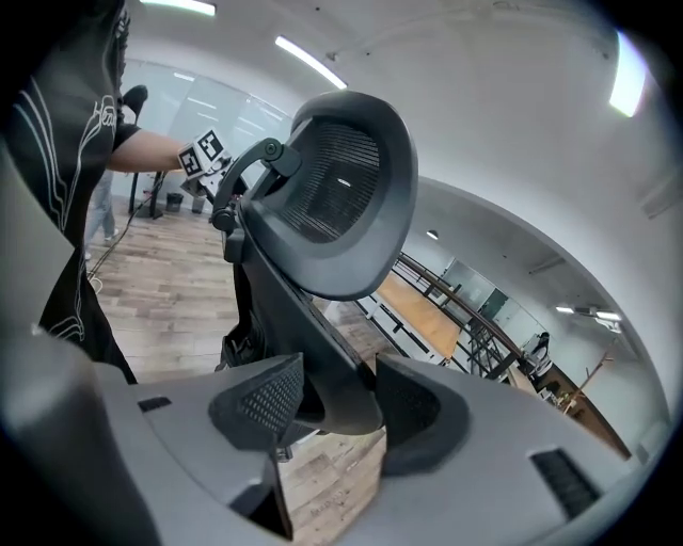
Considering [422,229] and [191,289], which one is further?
[422,229]

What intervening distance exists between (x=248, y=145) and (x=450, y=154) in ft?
11.264

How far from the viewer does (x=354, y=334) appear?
1.852m

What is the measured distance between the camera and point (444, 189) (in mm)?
1881

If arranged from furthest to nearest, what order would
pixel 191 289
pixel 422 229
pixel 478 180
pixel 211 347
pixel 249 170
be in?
pixel 422 229, pixel 249 170, pixel 478 180, pixel 191 289, pixel 211 347

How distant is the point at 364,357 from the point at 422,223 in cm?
612.5

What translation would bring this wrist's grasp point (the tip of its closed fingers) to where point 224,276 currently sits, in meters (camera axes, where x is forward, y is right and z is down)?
(1.422, -1.261, -0.037)

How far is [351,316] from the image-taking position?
2179 mm

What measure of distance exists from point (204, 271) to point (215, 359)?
1.038 metres

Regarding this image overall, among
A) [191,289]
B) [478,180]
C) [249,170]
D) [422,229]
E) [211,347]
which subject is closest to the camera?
[211,347]

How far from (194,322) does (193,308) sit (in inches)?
5.87

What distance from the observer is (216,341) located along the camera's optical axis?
0.939m

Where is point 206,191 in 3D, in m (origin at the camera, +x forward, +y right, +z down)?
(0.263, -0.290, -0.181)

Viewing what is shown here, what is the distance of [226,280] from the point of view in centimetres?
149.5

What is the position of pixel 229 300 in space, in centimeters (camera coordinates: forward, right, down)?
(132.1, -103.9, 23.3)

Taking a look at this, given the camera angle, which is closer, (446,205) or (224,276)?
(224,276)

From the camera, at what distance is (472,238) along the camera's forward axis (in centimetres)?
455.9

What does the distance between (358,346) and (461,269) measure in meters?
6.927

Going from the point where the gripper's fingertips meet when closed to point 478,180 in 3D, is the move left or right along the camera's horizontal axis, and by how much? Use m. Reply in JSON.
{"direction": "right", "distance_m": 1.707}

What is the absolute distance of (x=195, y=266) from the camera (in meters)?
1.393

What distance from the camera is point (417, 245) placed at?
7069 millimetres

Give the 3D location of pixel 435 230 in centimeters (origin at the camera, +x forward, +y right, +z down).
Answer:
(576.4, 376.5, -177.3)

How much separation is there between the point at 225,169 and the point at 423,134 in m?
3.117

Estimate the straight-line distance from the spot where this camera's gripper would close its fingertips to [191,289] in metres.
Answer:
1.708

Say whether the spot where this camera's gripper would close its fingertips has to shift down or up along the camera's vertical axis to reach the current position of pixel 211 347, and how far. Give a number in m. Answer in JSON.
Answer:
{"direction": "down", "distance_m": 0.448}

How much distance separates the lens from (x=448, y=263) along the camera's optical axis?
6.406m
